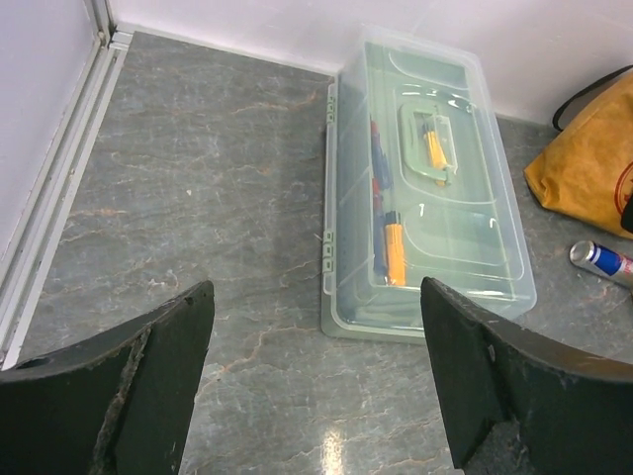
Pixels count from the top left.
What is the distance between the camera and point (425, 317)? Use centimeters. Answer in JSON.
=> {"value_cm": 14.4}
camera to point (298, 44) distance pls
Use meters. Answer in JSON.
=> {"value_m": 0.760}
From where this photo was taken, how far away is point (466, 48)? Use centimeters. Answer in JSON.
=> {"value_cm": 76.9}
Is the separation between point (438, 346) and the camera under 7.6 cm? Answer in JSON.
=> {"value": false}
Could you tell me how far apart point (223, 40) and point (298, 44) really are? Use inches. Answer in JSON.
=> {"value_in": 5.7}
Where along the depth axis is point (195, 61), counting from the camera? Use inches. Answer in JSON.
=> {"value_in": 27.8}
